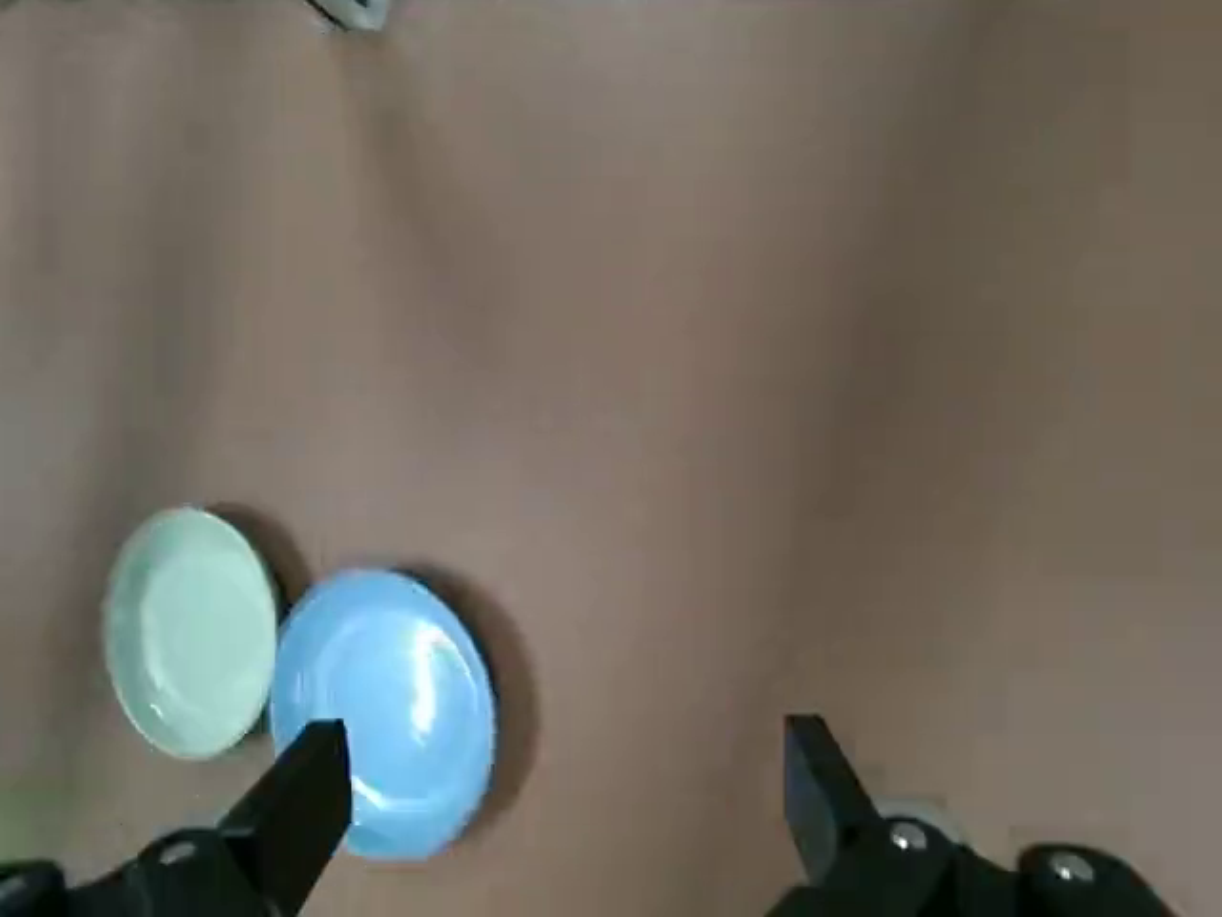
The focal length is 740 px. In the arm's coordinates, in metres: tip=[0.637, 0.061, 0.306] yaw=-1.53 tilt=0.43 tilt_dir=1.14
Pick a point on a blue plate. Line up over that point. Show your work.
Blue plate: at (375, 654)
Where the gripper would land: (794, 587)
Error right in the picture ≈ -0.303 m
Error up in the picture ≈ -0.056 m
Picture right, in the arm's axes = (cos(yaw), sin(yaw)) = (cos(-1.53), sin(-1.53)) = (0.041, -0.999)
Picture up, in the arm's axes = (-sin(yaw), cos(yaw)) = (0.999, 0.041)
Move = error right * picture right + error up * picture up = -0.303 * (0.041, -0.999) + (-0.056) * (0.999, 0.041) = (-0.068, 0.300) m
Target = tip + move = (0.637, 0.061) + (-0.068, 0.300) = (0.569, 0.361) m
Length of the move = sqrt((-0.068)^2 + 0.300^2) = 0.308 m
Already lined up (within 0.02 m)? 0.308 >= 0.02, so no
